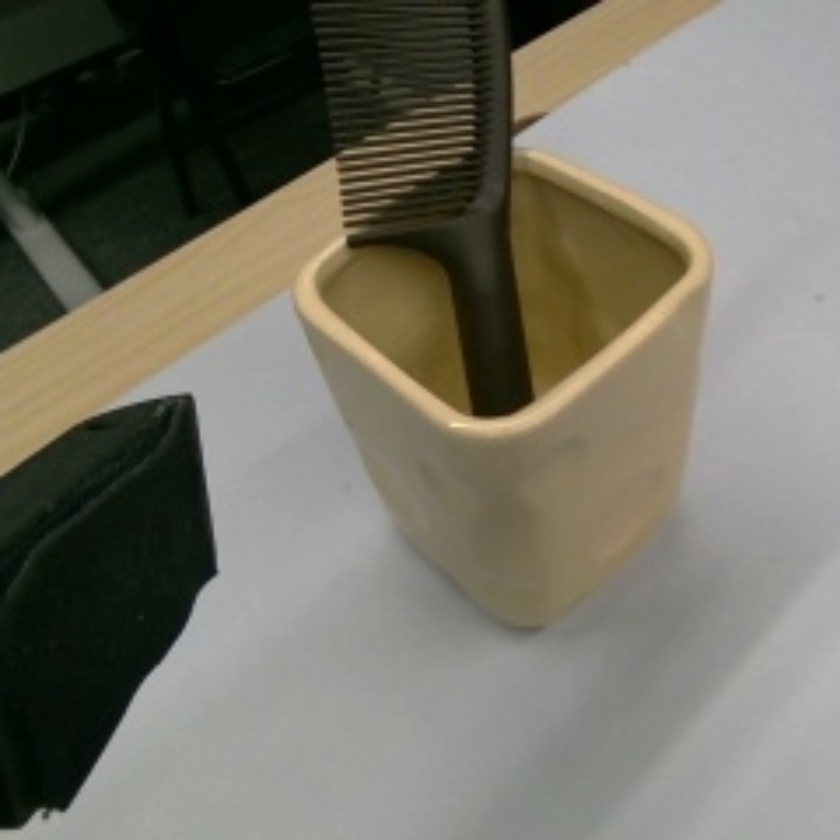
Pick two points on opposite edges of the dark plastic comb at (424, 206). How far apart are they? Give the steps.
Physical span ≈ 4.2 cm
Opposite edges: (343, 212), (507, 201)
Span in pixels = √((507 − 343)² + (212 − 201)²) = 164 px
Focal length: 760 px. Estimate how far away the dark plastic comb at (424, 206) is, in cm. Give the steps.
Distance = focal length × physical span / span in pixels = 760 × 4.2 / 164 = 19.5 cm
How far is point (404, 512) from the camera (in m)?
0.23
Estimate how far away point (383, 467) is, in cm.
21.7
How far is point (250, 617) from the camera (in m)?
0.25
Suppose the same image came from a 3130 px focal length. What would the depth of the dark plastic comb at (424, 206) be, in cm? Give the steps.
Distance = focal length × physical span / span in pixels = 3130 × 4.2 / 164 = 80.2 cm
